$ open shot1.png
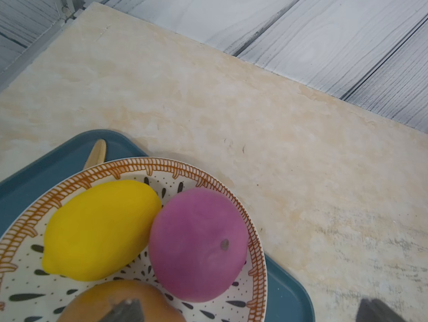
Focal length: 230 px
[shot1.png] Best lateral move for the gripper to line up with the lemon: left.
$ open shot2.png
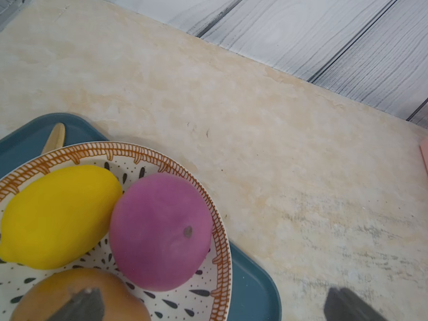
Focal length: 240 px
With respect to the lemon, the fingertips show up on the right side of the frame.
